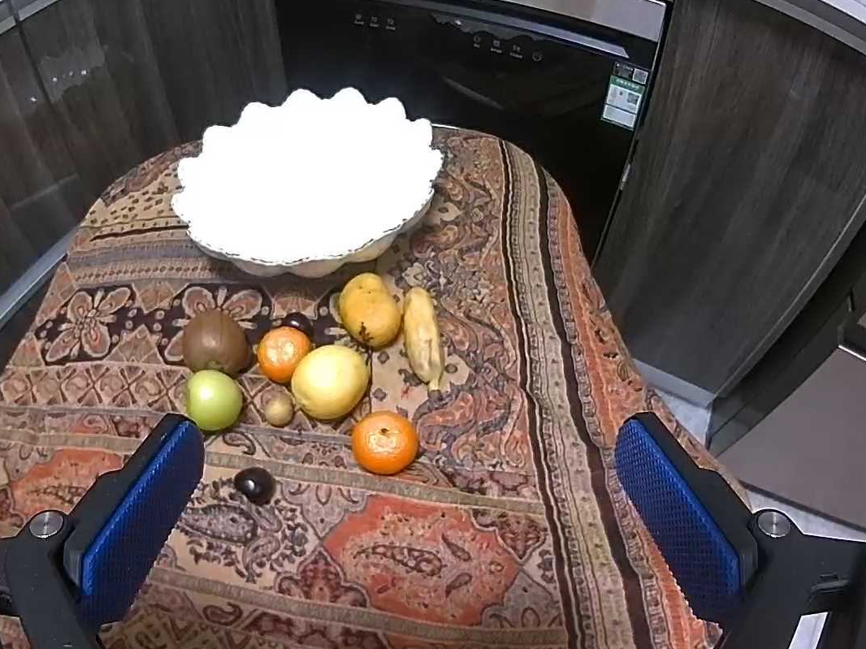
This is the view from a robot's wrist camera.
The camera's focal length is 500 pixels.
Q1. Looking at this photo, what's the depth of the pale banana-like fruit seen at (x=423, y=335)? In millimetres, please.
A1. approx. 405 mm

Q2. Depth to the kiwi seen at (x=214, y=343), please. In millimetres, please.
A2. approx. 379 mm

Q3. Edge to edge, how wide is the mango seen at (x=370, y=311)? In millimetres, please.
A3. approx. 49 mm

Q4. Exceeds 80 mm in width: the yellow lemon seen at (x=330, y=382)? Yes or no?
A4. no

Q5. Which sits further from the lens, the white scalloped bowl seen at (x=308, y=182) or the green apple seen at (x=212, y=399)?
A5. the white scalloped bowl

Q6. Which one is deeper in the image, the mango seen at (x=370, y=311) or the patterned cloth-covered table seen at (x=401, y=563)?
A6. the mango

